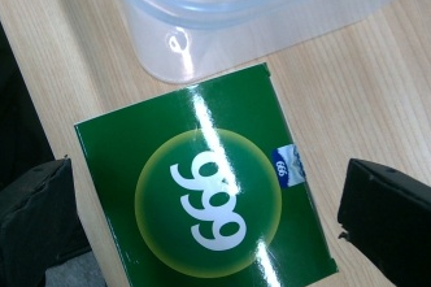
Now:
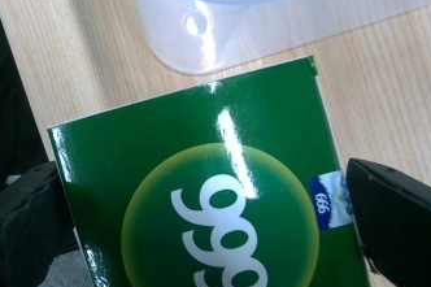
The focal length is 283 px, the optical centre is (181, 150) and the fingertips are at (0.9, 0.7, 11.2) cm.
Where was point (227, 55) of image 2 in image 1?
[205, 66]
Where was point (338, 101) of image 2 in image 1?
[299, 100]
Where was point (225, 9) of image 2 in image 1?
[201, 30]
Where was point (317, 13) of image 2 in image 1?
[276, 29]
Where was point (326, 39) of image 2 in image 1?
[284, 50]
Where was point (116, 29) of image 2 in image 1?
[110, 48]
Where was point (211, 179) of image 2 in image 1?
[199, 155]
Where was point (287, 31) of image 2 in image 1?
[253, 45]
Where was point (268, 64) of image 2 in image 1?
[235, 70]
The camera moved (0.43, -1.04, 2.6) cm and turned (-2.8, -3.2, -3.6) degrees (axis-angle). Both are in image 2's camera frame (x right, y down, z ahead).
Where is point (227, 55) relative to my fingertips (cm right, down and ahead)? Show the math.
Match in image 1: (205, 66)
Lens distortion: small
Without the rotation = (205, 66) rotated by (2.8, 3.2, 3.6) degrees = (227, 52)
Disparity in y = 52 - 55 = -3 px, too small to triangulate
Depth by eye: about 15.1 cm
Right of the camera = (x - centre x) * depth / focal length = (227 - 181) * 15.1 / 283 = 2.5 cm
Down from the camera = (y - centre y) * depth / focal length = (55 - 150) * 15.1 / 283 = -5.1 cm
From the fingertips = (right, down, depth) - fingertips = (2.5, -5.1, 15.1) - (0.9, 0.7, 11.2) = (1.6, -5.8, 3.9) cm
Between the fingers? no
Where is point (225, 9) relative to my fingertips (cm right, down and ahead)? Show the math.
Match in image 1: (201, 30)
Lens distortion: small
Without the rotation = (201, 30) rotated by (2.8, 3.2, 3.6) degrees = (226, 15)
Disparity in y = 15 - 9 = 6 px, too small to triangulate
Depth by eye: about 14.9 cm
Right of the camera = (x - centre x) * depth / focal length = (225 - 181) * 14.9 / 283 = 2.3 cm
Down from the camera = (y - centre y) * depth / focal length = (9 - 150) * 14.9 / 283 = -7.4 cm
From the fingertips = (right, down, depth) - fingertips = (2.3, -7.4, 14.9) - (0.9, 0.7, 11.2) = (1.4, -8.1, 3.7) cm
Between the fingers? no
